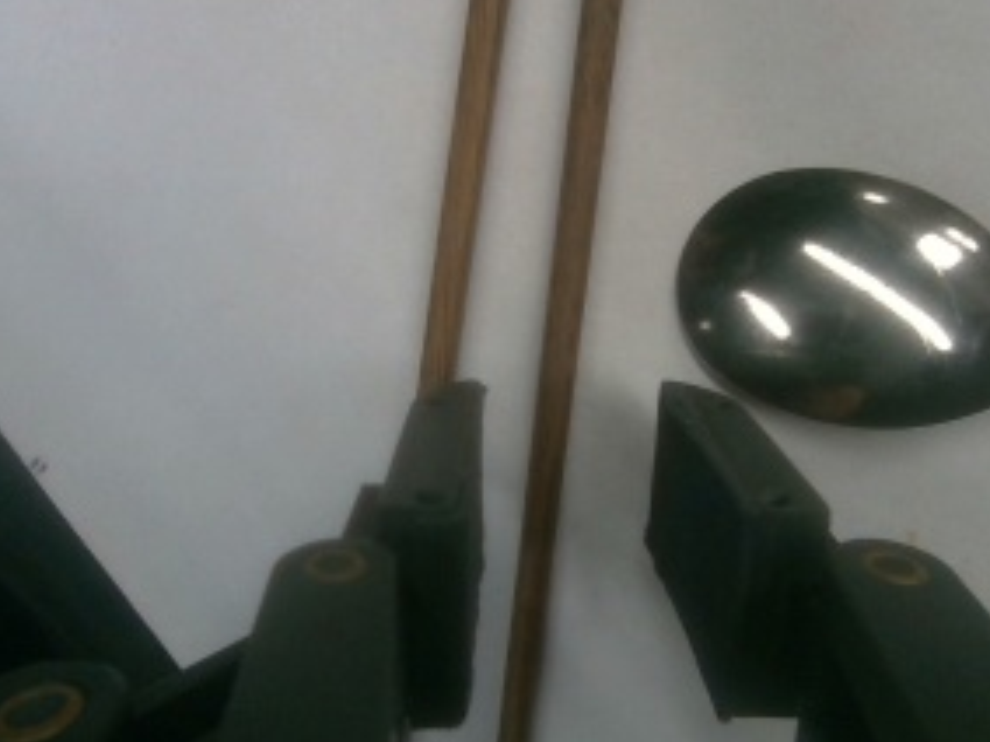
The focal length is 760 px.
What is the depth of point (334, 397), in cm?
12.4
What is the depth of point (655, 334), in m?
0.119
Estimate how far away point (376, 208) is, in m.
0.123
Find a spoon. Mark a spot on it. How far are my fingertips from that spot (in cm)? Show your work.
Where the fingertips would meet: at (559, 447), depth ≈ 11.2 cm
Spoon: at (862, 309), depth ≈ 11.4 cm
Ahead = object depth - fingertip depth = 11.4 - 11.2 = 0.2 cm
Right of the fingertips ≈ 4.6 cm
Down from the fingertips ≈ -2.1 cm
Distance = sqrt(ahead^2 + right^2 + down^2) = sqrt(0.2^2 + 4.6^2 + (-2.1)^2) = 5.1 cm
